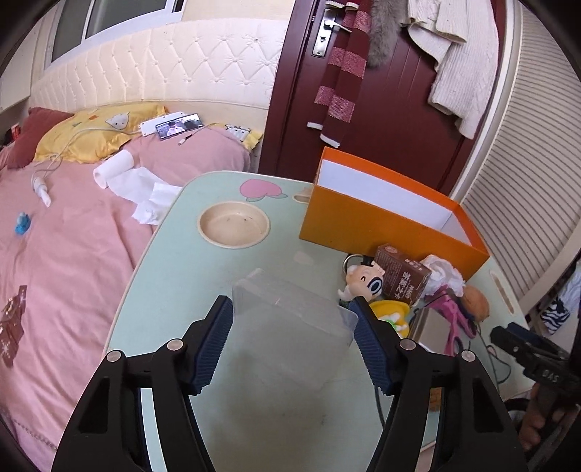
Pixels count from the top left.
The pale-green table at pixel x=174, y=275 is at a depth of 7.0 inches.
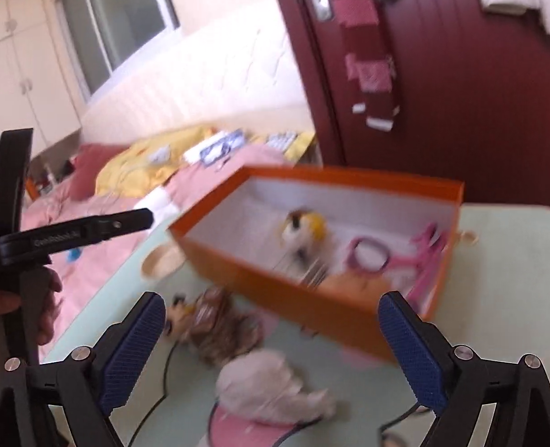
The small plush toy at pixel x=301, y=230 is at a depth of 9.1 inches.
